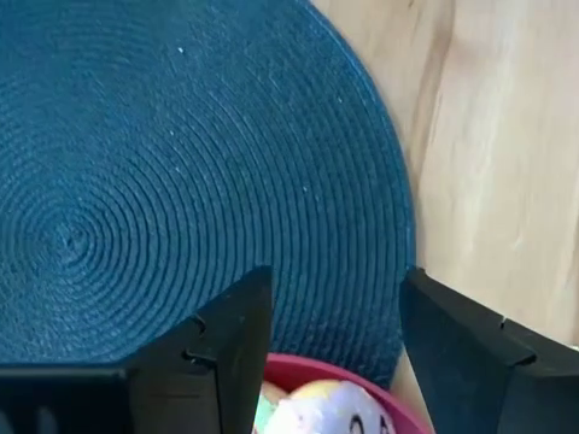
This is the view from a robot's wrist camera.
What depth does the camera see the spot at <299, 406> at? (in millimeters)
166mm
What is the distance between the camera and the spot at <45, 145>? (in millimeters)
231mm
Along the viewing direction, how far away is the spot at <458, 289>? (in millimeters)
200mm
